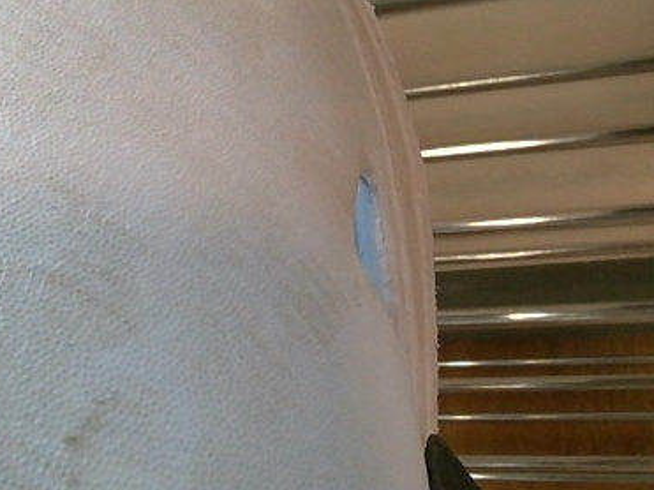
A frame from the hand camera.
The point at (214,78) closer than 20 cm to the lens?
yes
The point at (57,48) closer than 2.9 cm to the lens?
no
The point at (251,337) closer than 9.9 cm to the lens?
yes
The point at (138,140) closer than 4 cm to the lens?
no
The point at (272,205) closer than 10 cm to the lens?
yes
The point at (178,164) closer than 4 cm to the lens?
no
